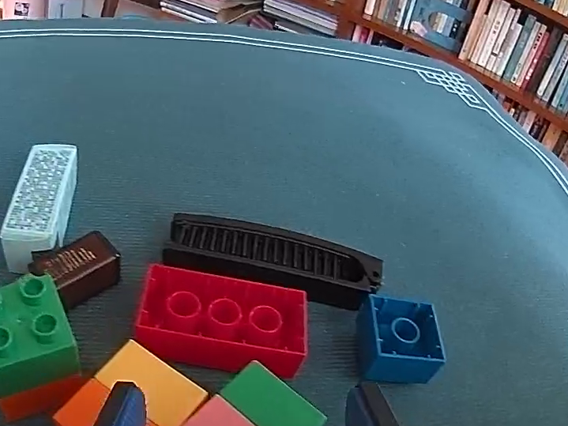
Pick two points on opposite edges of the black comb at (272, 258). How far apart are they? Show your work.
True span ~ 9.9 cm
Endpoints: (170, 232), (380, 286)
Span in the image = sqrt((380 - 170)**2 + (286 - 232)**2) = 217 px
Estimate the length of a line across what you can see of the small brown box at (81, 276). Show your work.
True span ~ 2.4 cm
Endpoints: (65, 246), (93, 297)
Span in the image = sqrt((93 - 65)**2 + (297 - 246)**2) = 58 px
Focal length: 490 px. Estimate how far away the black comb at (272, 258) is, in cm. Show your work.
Depth = focal length * true span / span in the image = 490 * 9.9 / 217 = 22.4 cm
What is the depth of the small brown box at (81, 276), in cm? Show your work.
Depth = focal length * true span / span in the image = 490 * 2.4 / 58 = 20.3 cm
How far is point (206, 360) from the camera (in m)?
0.178
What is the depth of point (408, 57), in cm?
50.6
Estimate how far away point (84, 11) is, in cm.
224.1
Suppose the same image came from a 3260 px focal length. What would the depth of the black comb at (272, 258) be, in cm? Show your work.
Depth = focal length * true span / span in the image = 3260 * 9.9 / 217 = 148.7 cm
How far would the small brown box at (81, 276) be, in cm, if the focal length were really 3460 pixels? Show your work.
Depth = focal length * true span / span in the image = 3460 * 2.4 / 58 = 143.2 cm
